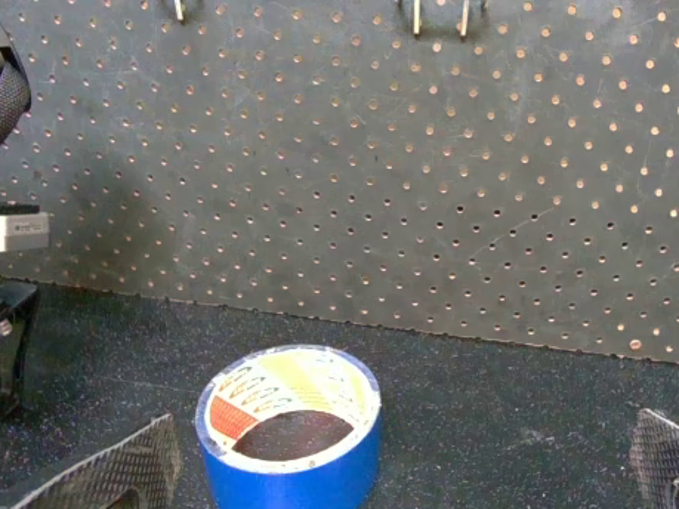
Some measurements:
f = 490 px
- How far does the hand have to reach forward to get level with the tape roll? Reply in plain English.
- Around 150 mm to go.
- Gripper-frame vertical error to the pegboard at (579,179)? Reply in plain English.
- Go 23 mm down.
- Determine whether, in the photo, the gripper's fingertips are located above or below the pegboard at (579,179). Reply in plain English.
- The gripper's fingertips appear below the pegboard at (579,179) in the photo.
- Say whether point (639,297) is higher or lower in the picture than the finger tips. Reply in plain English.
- In the picture, point (639,297) appears higher than the finger tips.
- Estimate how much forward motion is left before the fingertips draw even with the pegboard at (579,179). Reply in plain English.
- Estimated 235 mm.
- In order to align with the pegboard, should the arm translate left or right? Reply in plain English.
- The answer is right.
